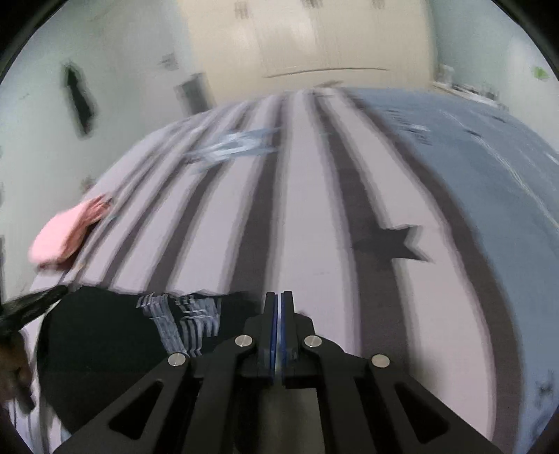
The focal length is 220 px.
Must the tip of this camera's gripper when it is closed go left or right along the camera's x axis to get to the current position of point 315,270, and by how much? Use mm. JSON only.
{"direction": "right", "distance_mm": 25}

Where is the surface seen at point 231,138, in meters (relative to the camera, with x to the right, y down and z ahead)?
(-0.100, -0.212, 0.402)

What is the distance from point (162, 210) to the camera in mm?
273

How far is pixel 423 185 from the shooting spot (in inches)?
7.83

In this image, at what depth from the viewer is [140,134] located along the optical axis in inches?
71.64

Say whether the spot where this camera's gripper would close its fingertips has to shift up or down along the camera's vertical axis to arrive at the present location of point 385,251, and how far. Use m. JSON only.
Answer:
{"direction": "up", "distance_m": 0.029}

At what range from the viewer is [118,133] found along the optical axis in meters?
1.598

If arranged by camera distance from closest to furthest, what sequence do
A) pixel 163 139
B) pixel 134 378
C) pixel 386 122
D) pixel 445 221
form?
pixel 134 378 < pixel 445 221 < pixel 386 122 < pixel 163 139

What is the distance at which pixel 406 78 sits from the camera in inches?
35.57

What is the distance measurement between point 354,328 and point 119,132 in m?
2.619

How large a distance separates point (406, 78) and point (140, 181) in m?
1.534

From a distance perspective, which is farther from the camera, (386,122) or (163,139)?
(163,139)

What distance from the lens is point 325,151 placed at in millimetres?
283

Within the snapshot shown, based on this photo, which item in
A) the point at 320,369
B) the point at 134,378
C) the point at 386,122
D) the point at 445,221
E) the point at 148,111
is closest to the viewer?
the point at 320,369

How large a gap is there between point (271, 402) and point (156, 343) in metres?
0.088

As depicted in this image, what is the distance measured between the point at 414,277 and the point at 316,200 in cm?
12.1

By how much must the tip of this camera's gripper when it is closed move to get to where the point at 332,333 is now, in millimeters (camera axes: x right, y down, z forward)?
(32, 22, -4)

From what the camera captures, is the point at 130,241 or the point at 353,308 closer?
the point at 353,308

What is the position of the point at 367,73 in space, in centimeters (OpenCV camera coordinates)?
(53.7, -103.9, 94.8)

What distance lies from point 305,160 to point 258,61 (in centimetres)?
120.9

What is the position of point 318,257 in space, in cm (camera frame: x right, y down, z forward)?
(3.0, 1.3, 16.7)

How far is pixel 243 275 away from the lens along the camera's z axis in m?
0.171

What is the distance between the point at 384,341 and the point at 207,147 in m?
0.446

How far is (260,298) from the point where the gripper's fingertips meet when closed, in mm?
29

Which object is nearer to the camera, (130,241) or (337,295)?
(337,295)

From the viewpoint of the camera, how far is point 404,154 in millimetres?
248

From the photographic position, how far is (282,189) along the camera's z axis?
0.786 ft
